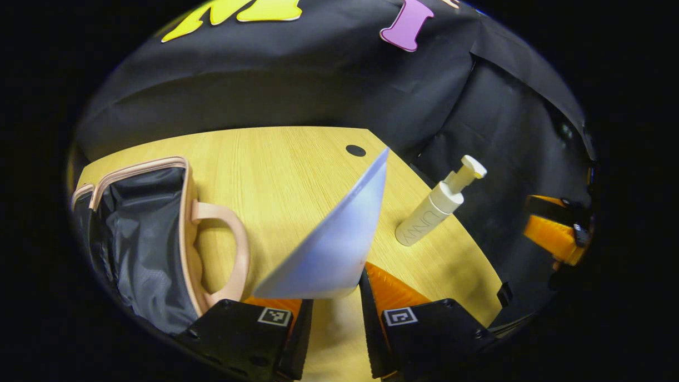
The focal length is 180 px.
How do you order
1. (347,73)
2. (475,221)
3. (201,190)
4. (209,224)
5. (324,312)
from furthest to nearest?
1. (475,221)
2. (347,73)
3. (201,190)
4. (209,224)
5. (324,312)

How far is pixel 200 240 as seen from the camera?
174 mm

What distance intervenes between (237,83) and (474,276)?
70.8cm

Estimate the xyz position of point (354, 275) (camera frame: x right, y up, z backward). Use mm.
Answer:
(10, -64, -105)

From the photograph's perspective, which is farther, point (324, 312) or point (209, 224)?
point (209, 224)

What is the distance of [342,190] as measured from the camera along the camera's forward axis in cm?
33.4

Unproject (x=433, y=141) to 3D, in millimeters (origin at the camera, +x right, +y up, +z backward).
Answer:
(426, 255, -694)

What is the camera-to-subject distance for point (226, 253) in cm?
17.9

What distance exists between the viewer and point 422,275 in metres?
0.237

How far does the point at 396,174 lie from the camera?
43.6 cm

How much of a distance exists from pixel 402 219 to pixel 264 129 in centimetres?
41.7

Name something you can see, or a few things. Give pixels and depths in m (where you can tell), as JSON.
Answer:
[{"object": "suitcase", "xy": [143, 239]}, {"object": "table", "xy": [276, 172], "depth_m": 0.317}, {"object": "standing tube", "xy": [332, 244]}]

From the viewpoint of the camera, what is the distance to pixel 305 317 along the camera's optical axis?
0.221 ft

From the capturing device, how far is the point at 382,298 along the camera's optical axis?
8.3cm

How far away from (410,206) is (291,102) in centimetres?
40.7

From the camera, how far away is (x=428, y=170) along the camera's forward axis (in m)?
0.733

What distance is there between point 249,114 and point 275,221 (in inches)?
12.52

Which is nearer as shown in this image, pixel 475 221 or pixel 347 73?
pixel 347 73
